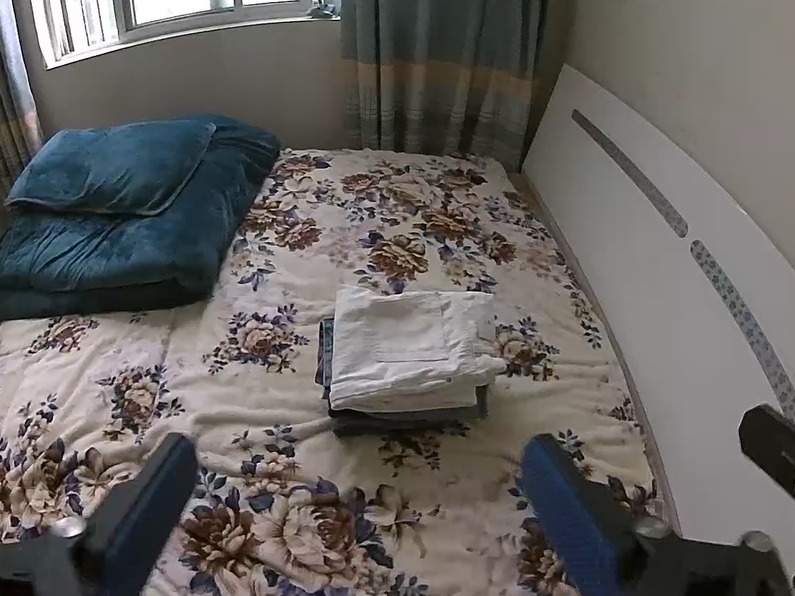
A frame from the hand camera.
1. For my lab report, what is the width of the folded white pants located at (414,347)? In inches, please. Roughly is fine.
Close to 10 inches.
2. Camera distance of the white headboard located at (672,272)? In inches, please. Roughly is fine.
Somewhere near 28 inches.
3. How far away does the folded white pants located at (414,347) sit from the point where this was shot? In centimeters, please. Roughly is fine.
Looks like 70 centimeters.
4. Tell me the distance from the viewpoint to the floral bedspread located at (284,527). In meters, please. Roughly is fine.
About 0.62 meters from the camera.
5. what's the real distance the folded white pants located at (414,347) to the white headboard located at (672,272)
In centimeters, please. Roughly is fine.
Just about 58 centimeters.
